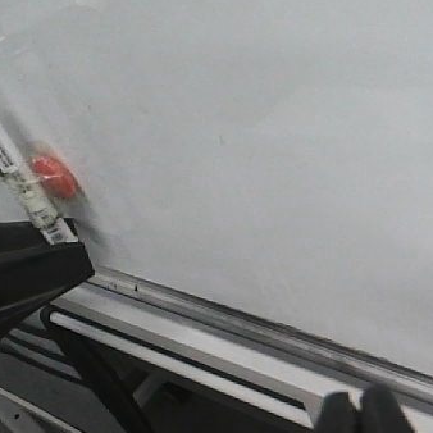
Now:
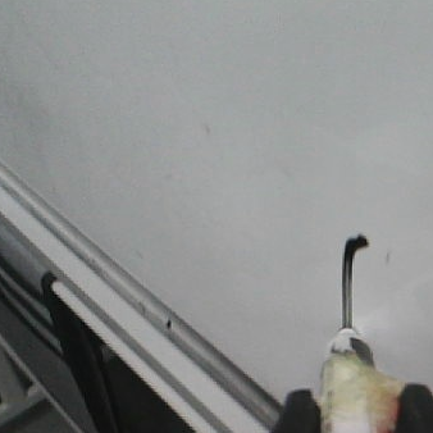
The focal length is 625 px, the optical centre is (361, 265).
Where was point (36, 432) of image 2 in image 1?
out of view
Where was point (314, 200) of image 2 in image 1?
[170, 129]
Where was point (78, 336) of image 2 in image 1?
[89, 359]
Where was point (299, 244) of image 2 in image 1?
[178, 166]
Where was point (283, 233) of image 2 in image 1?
[166, 164]
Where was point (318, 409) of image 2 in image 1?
on the gripper
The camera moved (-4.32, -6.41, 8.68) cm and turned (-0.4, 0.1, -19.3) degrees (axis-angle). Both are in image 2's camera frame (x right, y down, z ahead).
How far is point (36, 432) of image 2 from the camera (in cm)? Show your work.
Same point in image 1: out of view, so can't triangulate
Estimated depth ≈ 119.4 cm
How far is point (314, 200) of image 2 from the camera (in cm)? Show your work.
Same point in image 1: (170, 129)
Lens distortion: small
Corrected for the turn = (170, 129) rotated by (0.4, -0.1, 19.3) degrees = (225, 69)
Disparity in y = 69 − 200 = -131 px
Pixels from centre = 69 − 265 = -196 px
Depth = (focal length × move down − pixels from centre × move ahead) ÷ disparity = (625 × (-6.41) − (-196) × 8.68) ÷ (-131) = (-4006.25 − (-1701.28)) ÷ (-131) = -2304.97 ÷ (-131) = 17.6 cm
